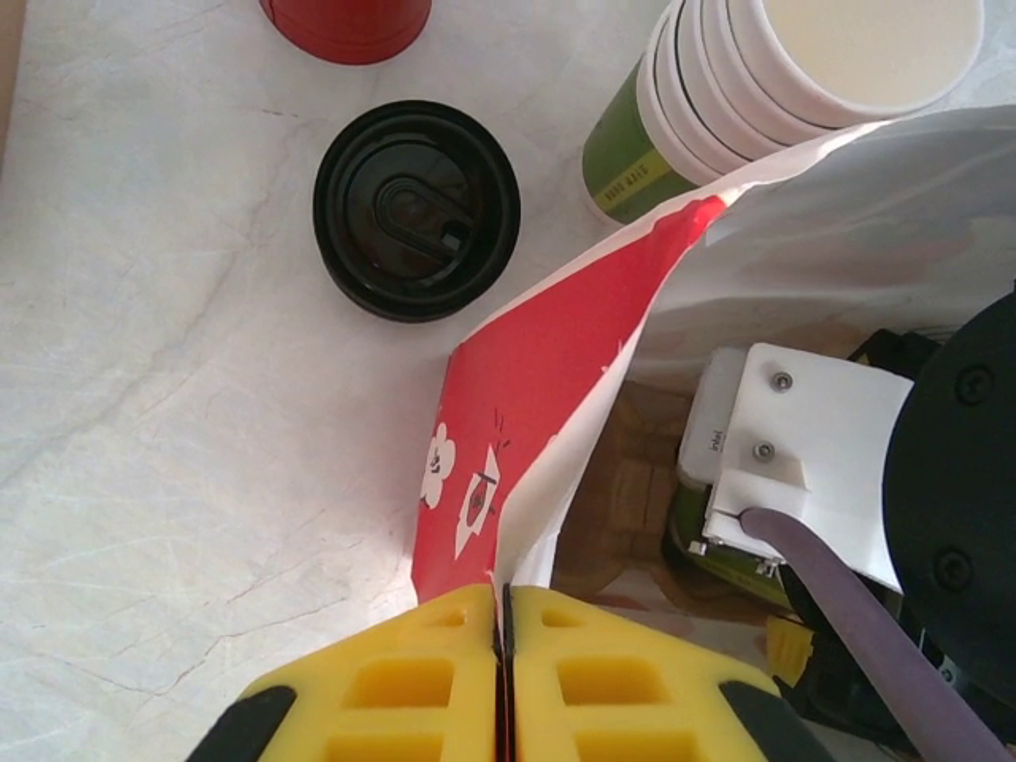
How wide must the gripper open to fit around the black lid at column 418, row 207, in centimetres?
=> 9.0
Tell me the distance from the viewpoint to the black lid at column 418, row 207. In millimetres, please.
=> 281
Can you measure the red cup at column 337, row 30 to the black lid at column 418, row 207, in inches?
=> 3.9
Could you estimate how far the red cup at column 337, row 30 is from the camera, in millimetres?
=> 296
